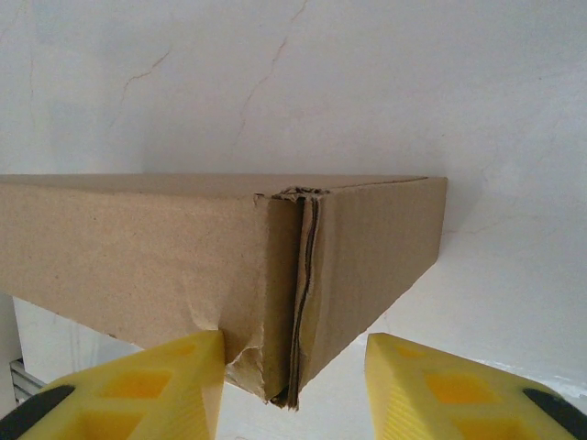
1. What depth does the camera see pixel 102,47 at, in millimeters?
369
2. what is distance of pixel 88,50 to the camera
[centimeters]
38.5
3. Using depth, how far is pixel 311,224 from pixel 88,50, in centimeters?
42.1
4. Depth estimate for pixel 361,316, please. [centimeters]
11.5
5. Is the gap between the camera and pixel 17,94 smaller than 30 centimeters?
Nope
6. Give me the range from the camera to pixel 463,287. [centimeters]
20.7
